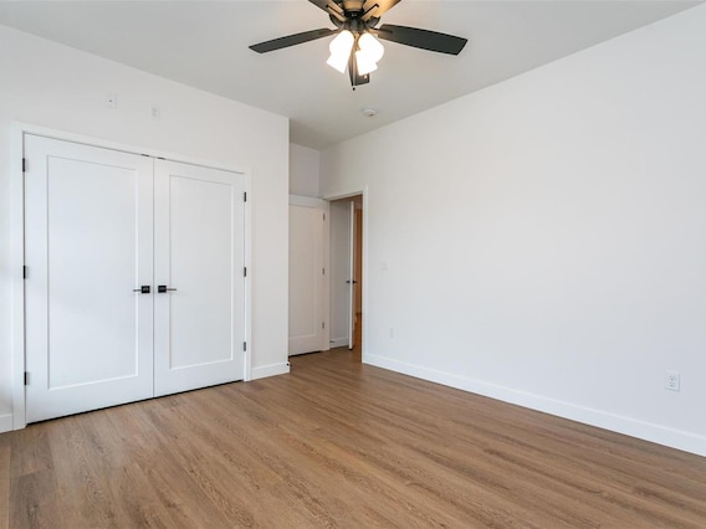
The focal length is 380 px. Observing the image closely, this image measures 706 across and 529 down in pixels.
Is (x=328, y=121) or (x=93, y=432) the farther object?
(x=328, y=121)

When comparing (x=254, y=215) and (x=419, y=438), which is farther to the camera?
(x=254, y=215)

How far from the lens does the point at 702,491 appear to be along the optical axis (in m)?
2.05

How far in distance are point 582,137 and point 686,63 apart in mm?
715

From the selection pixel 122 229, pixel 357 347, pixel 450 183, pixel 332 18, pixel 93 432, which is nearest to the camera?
pixel 332 18

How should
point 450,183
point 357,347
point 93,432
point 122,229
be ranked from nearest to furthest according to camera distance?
point 93,432 → point 122,229 → point 450,183 → point 357,347

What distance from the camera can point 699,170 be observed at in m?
2.47

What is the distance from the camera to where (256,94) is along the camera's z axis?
12.5ft

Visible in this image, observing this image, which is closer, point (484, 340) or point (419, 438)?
point (419, 438)

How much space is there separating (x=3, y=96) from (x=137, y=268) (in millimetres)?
1532

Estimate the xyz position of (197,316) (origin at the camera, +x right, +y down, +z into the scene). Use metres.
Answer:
(-1.53, 0.51, 3.74)

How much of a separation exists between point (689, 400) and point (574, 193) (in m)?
1.64

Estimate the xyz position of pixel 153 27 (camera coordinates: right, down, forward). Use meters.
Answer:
(-1.44, -1.71, 2.76)

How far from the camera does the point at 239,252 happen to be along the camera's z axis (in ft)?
13.1

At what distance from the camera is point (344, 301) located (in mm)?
5901

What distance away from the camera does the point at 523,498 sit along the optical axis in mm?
1977

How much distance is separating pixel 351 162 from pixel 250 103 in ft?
5.13

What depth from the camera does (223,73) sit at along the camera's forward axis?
3.39 metres

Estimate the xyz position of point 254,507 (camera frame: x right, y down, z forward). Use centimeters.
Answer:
(-50, 122, 191)

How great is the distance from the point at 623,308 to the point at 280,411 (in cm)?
279

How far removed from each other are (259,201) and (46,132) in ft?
6.01

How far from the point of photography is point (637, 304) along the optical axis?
2.72 m

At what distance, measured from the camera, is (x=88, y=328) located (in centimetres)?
313
